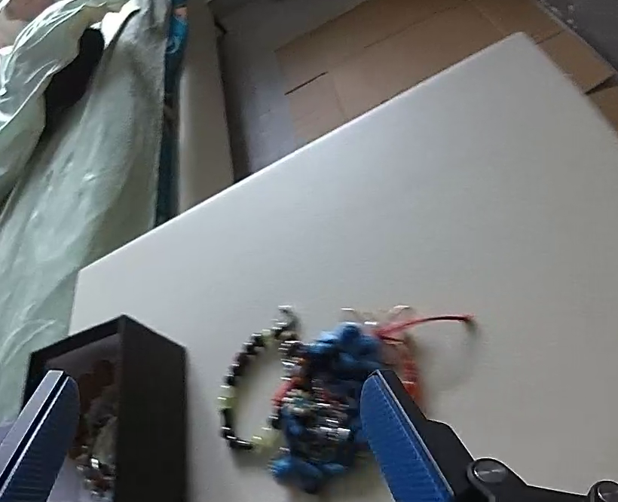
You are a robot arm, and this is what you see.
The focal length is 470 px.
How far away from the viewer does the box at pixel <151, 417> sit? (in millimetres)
240
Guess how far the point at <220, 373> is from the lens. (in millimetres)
273
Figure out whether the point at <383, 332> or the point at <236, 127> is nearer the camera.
point at <383, 332>
